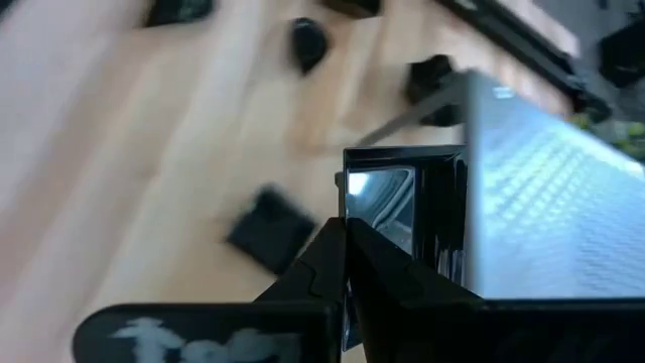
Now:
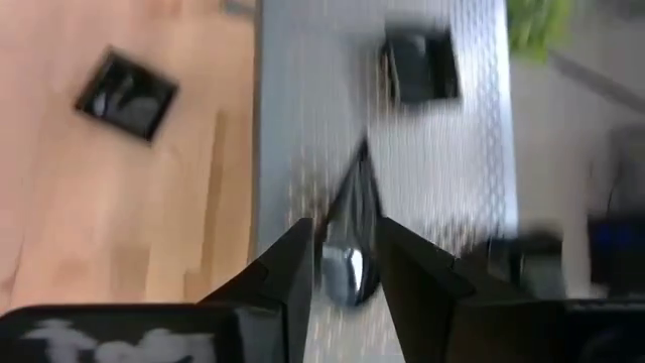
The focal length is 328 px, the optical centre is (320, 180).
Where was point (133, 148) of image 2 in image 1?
[265, 281]
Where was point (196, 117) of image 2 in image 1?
hidden
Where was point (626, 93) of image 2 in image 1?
out of view
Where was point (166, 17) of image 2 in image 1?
[314, 155]
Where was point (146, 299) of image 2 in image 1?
out of view
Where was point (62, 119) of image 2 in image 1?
[210, 243]
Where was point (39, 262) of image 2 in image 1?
out of view
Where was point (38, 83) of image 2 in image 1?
[199, 206]
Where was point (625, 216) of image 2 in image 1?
out of view
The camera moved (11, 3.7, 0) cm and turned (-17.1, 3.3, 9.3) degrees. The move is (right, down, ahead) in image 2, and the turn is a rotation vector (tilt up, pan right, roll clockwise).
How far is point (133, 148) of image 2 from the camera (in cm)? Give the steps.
Same point in image 1: (265, 281)
Lens distortion: small
With the camera's turn undone = (265, 281) rotated by (17.1, -3.3, -9.3) degrees = (257, 190)
Disparity in x = 257 − 133 = 124 px
Pixels from centre = 257 − 320 = -63 px
Depth = (focal length × move right − pixels from centre × move ahead) ÷ disparity = (328 × 11 − (-63) × 0) ÷ 124 = (3608 − 0) ÷ 124 = 3608 ÷ 124 = 29.1 cm
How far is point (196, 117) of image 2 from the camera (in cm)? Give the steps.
Same point in image 1: hidden, so can't triangulate
Depth ≈ 31.3 cm
